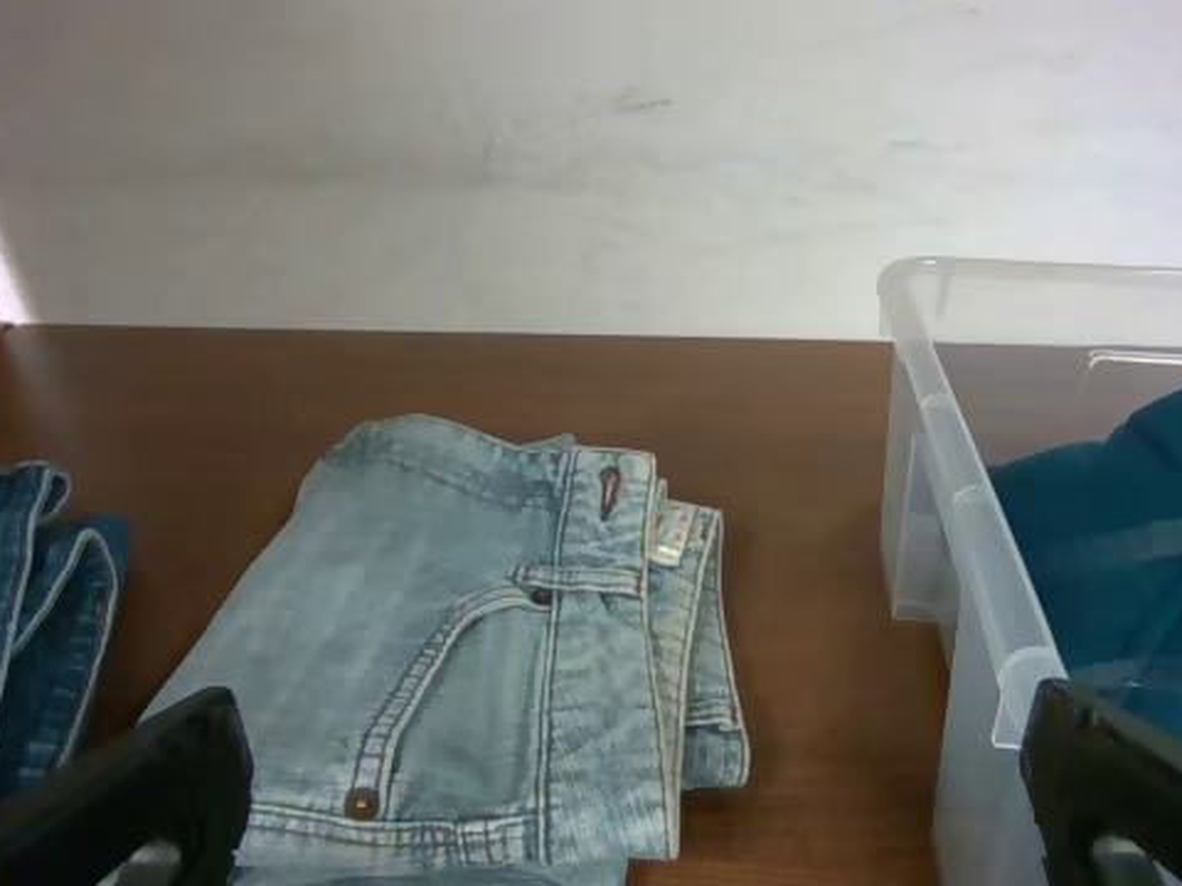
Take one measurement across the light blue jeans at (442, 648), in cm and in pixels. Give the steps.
True size ≈ 19.7 cm
Endpoints: (196, 647), (728, 651)
Size in the image = √((728 − 196)² + (651 − 647)²) = 532 px
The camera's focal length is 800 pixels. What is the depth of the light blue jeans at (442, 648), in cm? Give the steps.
Depth = focal length × true size / size in the image = 800 × 19.7 / 532 = 29.6 cm
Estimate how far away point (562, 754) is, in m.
0.247
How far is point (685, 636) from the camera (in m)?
0.312
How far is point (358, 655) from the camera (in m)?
0.289
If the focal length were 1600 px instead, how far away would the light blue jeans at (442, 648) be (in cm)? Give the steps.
Depth = focal length × true size / size in the image = 1600 × 19.7 / 532 = 59.2 cm
